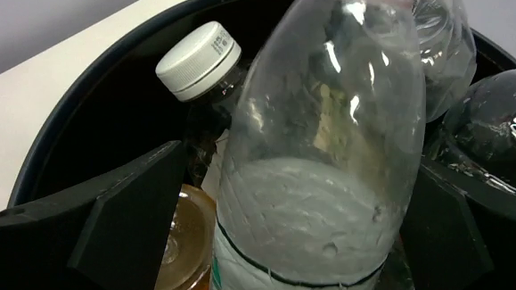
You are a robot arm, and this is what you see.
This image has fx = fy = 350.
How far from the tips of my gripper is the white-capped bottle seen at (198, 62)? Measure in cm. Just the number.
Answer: 5.1
